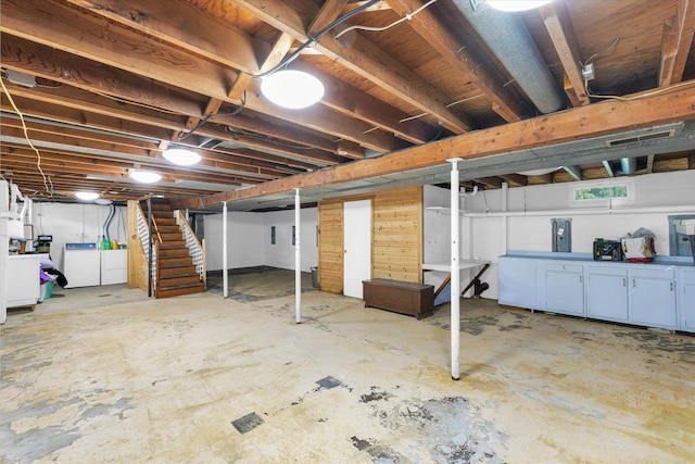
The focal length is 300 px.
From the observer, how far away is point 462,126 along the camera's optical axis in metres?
2.63

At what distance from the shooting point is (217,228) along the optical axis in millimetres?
10734

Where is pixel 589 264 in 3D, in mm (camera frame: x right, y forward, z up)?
(3608, 4535, -486)

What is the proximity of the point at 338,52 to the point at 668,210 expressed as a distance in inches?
212

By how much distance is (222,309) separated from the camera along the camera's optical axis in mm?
5379

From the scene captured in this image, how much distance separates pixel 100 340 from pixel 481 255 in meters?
6.48

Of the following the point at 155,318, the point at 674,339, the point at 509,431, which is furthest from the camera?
the point at 155,318

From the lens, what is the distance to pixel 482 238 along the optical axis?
6.32 meters

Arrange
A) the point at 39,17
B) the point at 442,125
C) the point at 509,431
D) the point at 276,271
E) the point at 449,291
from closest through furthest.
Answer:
the point at 39,17
the point at 509,431
the point at 442,125
the point at 449,291
the point at 276,271

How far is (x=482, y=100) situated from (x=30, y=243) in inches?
382

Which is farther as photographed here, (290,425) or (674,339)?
(674,339)

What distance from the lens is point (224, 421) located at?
2.19 meters

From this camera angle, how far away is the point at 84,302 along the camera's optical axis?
5.97m

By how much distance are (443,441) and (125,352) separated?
348 cm

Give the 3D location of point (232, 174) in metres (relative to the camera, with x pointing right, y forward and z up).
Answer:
(-1.79, 4.73, 0.90)

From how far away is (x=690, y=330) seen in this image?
385 cm

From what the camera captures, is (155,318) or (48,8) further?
(155,318)

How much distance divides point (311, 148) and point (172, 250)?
17.5ft

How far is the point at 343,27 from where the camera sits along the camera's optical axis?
4.92 feet

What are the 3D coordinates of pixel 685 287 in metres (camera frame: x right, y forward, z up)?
(4.30, 3.87, -0.70)

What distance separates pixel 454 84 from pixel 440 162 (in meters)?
0.91

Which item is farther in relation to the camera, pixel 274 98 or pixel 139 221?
pixel 139 221

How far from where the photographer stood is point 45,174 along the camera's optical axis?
4578 millimetres
